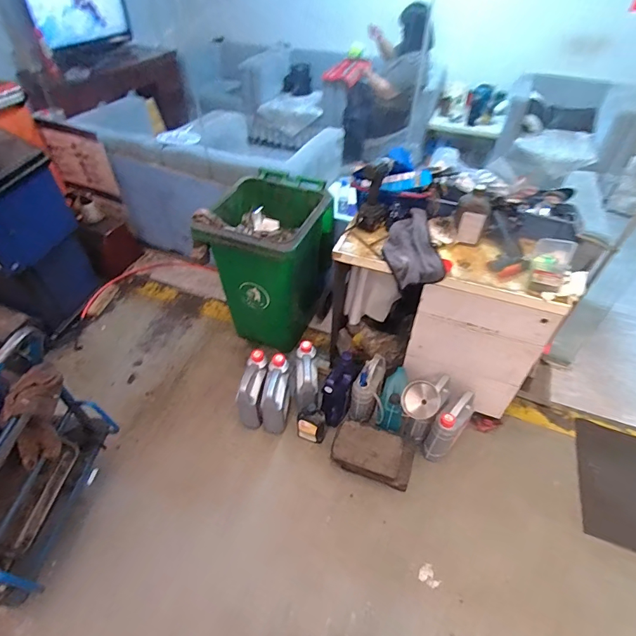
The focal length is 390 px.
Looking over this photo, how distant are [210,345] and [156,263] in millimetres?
855

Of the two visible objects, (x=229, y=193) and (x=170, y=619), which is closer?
(x=170, y=619)

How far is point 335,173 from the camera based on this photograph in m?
2.456

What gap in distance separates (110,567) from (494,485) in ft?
4.718

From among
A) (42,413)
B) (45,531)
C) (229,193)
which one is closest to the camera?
(42,413)

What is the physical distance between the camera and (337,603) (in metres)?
1.293

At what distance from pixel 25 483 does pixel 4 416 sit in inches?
9.99

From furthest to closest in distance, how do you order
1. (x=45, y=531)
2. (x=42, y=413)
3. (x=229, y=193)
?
(x=229, y=193) > (x=45, y=531) > (x=42, y=413)

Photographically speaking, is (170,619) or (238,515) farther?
(238,515)

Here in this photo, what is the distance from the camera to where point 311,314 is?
2139 millimetres

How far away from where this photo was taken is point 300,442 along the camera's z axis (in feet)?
5.657

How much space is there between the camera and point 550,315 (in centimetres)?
127.8

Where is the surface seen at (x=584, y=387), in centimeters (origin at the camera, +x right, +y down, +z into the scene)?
(129.4, 33.7, 190.9)

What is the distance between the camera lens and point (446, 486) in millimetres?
1552

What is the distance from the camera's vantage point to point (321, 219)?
1695 mm

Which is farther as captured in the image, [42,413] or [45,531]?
[45,531]

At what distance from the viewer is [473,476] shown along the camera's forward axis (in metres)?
1.556

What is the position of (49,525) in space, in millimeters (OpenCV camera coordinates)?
(-892, 687, 1298)

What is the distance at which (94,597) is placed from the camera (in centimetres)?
129.4

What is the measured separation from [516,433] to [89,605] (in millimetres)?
1669

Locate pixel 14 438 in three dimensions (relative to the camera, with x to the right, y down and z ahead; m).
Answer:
(-0.852, 0.338, 1.098)

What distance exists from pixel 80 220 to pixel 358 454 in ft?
6.456

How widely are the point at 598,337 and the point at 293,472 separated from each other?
1824mm
